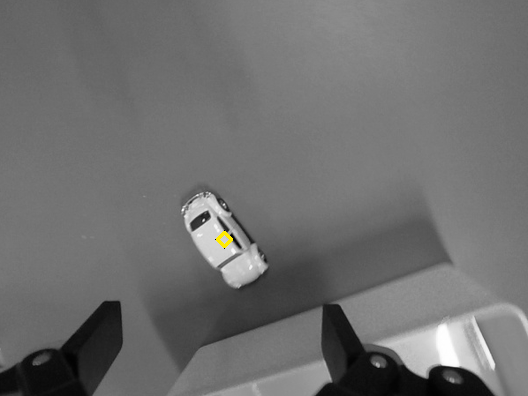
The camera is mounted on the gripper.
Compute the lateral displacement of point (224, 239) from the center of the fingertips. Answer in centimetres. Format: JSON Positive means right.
{"right_cm": -1.1}
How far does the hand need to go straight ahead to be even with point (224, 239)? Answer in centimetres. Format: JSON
{"answer_cm": 17.8}
